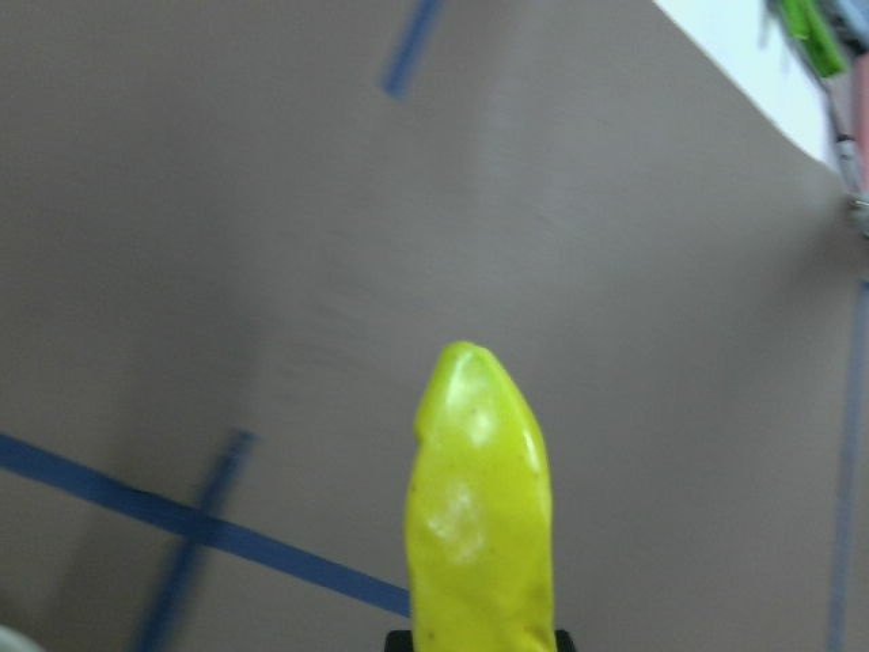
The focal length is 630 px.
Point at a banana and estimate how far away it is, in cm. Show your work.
Pixel: (478, 516)
Endpoints: (408, 499), (550, 495)
Apparent size = sqrt((550 - 408)^2 + (499 - 495)^2) = 142 px
True size ≈ 2.9 cm
Distance from the camera = focal length * true size / apparent size = 630 * 2.9 / 142 = 12.9 cm
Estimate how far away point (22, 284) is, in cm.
21.1
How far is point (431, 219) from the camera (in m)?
0.298
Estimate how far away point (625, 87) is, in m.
0.386
